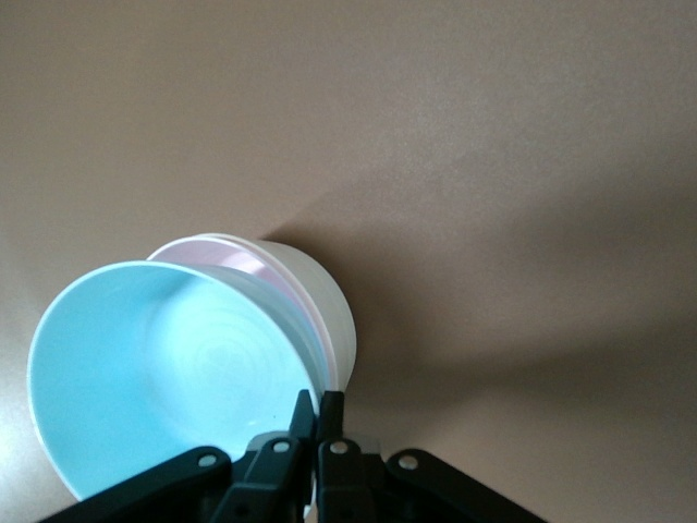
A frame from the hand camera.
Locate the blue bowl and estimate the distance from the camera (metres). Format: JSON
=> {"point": [163, 371], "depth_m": 0.202}
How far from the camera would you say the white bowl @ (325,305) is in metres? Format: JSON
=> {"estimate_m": 0.193}
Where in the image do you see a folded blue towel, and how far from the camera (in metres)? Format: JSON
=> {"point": null, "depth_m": null}
